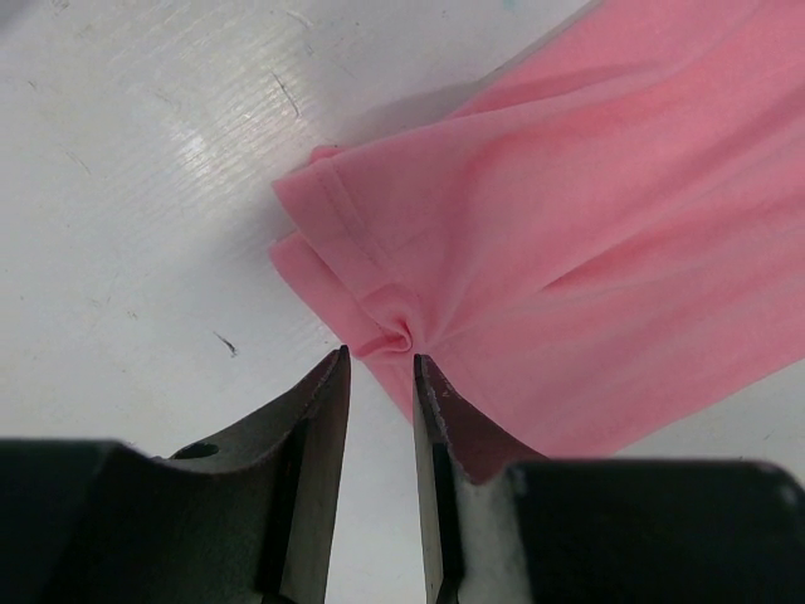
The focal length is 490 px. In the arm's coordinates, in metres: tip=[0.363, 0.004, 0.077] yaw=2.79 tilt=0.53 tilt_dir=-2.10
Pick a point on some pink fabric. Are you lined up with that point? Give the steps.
Pink fabric: at (585, 239)
Going straight down, the gripper lands at: (372, 297)
Gap right in the picture ~ 0.090 m
Gap up in the picture ~ 0.024 m
Picture right, in the arm's axes = (cos(yaw), sin(yaw)) = (cos(2.79), sin(2.79)) = (-0.939, 0.344)
Picture up, in the arm's axes = (-sin(yaw), cos(yaw)) = (-0.344, -0.939)
Move = gap right * picture right + gap up * picture up = 0.090 * (-0.939, 0.344) + 0.024 * (-0.344, -0.939) = (-0.093, 0.008) m
Goal = tip + move = (0.363, 0.004) + (-0.093, 0.008) = (0.270, 0.012) m
Length of the move = sqrt((-0.093)**2 + 0.008**2) = 0.093 m
Lined up (within 0.02 m)? 0.093 >= 0.02, so no
